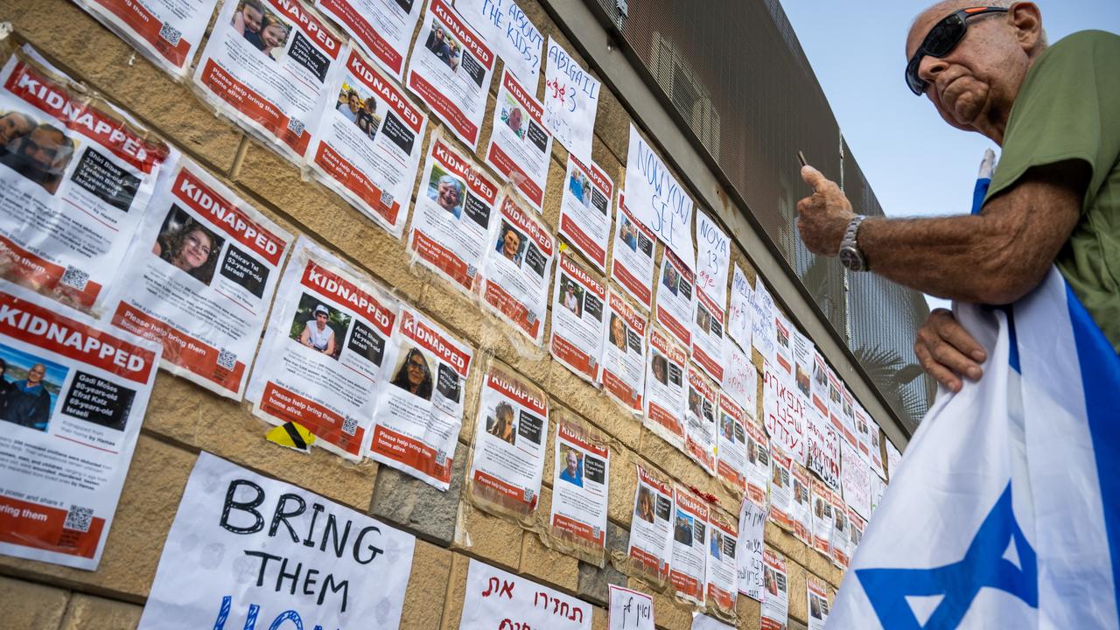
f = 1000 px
Q1. Give the true size of the poster near 199,278 along its longest axis. [metres] No need to be exact. Leave out the unit.
A1. 0.3

Q2. Report the depth value at the sunglasses near 942,42. [metres] No need to be exact. Leave out the unit.
A2. 1.2

Q3. Check whether the width of the poster near 199,278 is under 0.08 m.
A3. no

Q4. Please give distance of the sunglasses near 942,42 from the white paper sign near 275,559. [metres] No need to be exact. Leave out the unit.
A4. 1.0

